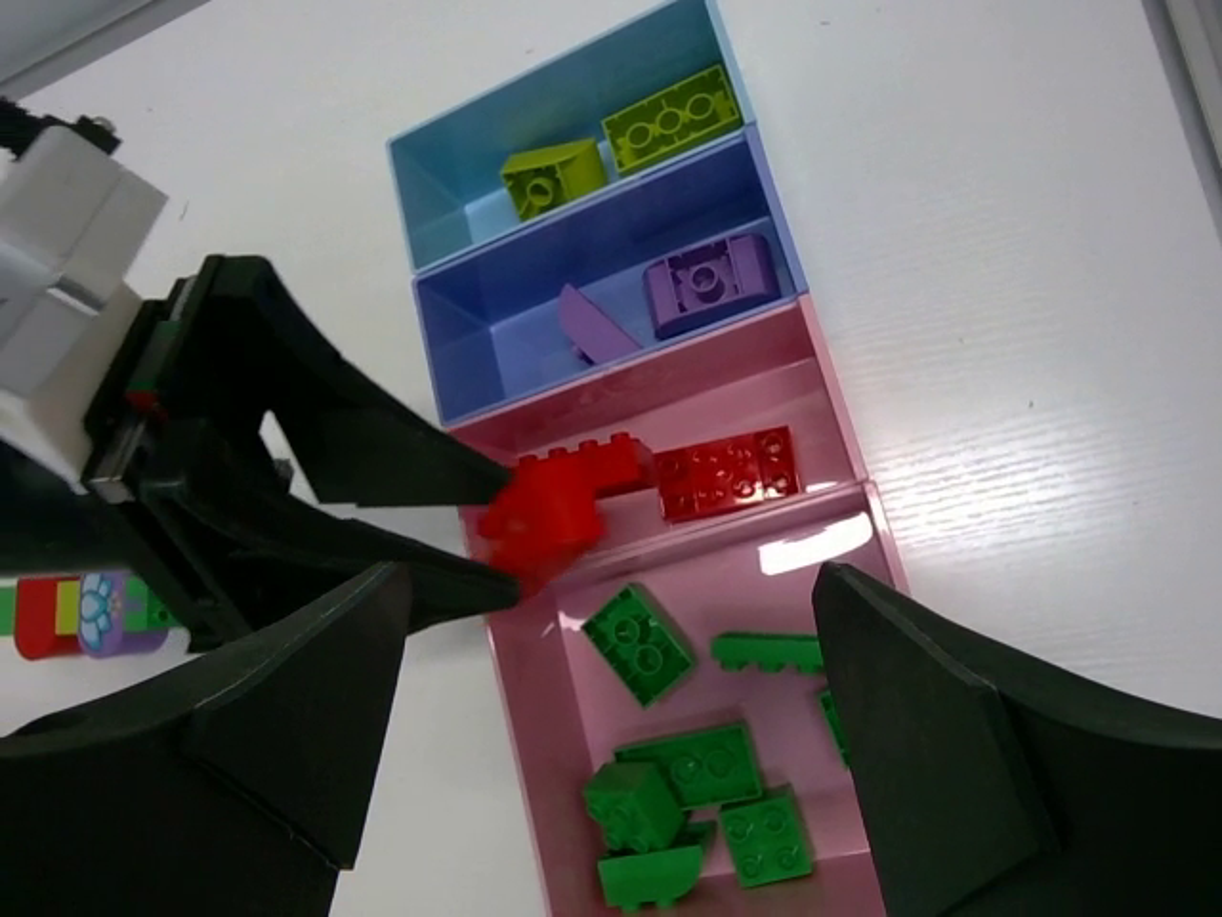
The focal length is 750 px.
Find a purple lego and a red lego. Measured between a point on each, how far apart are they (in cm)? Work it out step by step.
Purple lego: pixel (722, 277), depth ≈ 35.8 cm
Red lego: pixel (722, 476), depth ≈ 33.7 cm
Gap in the image plane ≈ 9.4 cm
Depth gap = 35.8 − 33.7 = 2.1 cm
Total distance = √(gap in the image plane² + depth gap²) = √(9.4² + 2.1²) = 9.6 cm
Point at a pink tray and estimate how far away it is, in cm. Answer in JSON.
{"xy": [736, 572], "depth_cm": 35.0}
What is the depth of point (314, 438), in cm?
25.6
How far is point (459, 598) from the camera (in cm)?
25.0
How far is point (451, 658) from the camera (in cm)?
39.8
